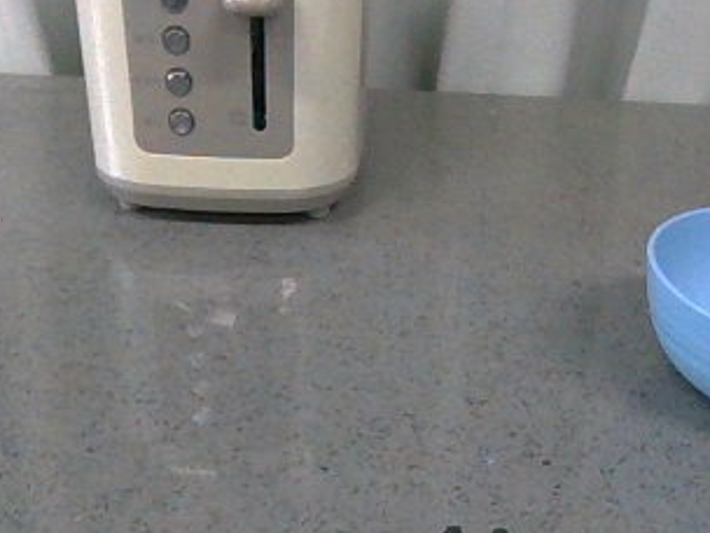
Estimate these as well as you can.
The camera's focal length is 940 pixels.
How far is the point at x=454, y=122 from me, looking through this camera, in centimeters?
72.1 centimeters.
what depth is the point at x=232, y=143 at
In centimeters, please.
50.5 centimeters.
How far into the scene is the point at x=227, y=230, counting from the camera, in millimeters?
530 millimeters.
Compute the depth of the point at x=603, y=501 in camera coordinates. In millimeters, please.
332 millimeters.
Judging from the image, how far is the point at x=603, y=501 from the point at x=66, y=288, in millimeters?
278 millimeters.
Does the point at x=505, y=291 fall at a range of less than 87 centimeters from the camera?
Yep.
